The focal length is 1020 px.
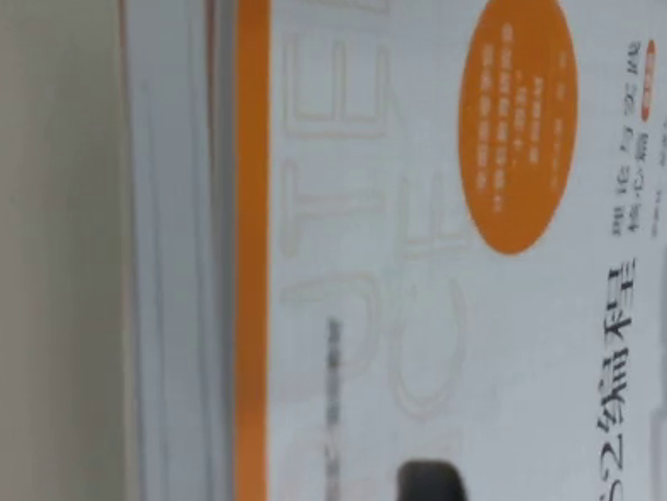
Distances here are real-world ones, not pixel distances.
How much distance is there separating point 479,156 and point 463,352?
37 mm

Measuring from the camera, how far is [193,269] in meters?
0.14

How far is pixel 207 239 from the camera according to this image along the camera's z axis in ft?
0.46

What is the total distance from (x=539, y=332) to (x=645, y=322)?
7.0cm

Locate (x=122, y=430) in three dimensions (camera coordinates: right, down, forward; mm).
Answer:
(-48, 41, 231)

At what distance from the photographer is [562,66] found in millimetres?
217

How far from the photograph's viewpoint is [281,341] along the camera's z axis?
5.85 inches

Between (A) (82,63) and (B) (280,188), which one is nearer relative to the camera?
(B) (280,188)

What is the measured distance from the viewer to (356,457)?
0.17m

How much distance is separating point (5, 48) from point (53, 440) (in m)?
0.08

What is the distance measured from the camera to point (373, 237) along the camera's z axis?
0.544 ft

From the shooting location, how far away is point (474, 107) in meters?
0.19

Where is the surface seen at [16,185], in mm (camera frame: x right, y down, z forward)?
(-64, -13, 209)

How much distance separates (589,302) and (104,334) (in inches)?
4.45

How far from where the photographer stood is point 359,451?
167 mm

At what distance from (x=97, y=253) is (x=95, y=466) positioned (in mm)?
47

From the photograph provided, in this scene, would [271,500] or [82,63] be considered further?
[82,63]

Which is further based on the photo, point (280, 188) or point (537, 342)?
point (537, 342)

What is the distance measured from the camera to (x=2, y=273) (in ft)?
0.68

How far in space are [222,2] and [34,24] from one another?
9.0 cm

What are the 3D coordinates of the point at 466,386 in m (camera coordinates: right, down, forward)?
(0.026, 0.026, 0.196)
